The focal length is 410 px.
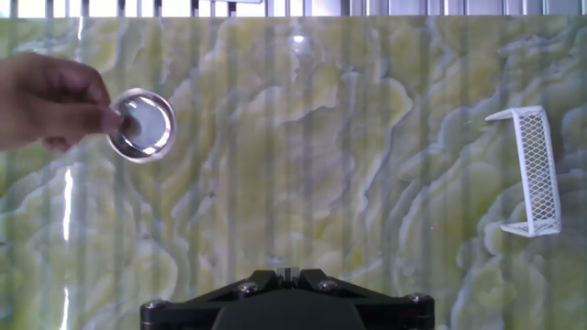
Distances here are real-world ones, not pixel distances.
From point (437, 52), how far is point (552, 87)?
0.12 metres

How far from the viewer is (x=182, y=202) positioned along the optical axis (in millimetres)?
437

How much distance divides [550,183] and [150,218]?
40.6 centimetres

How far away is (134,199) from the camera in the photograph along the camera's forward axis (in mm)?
440

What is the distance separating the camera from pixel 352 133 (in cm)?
43.0

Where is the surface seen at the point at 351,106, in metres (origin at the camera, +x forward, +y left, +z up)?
(0.430, -0.058, 0.057)

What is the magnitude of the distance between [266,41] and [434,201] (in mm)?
240

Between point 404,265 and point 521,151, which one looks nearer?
point 521,151

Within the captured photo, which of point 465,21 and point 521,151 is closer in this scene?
point 521,151

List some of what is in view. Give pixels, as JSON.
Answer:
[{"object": "plate", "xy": [142, 124]}]

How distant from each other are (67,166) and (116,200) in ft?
0.21

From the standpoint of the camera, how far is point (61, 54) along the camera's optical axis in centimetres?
44.7

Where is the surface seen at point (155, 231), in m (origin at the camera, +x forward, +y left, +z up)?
(0.438, 0.148, -0.074)

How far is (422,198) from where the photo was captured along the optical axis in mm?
424

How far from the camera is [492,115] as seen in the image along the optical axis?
41.0cm

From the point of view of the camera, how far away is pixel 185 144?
438 mm

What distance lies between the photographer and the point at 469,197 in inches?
16.60
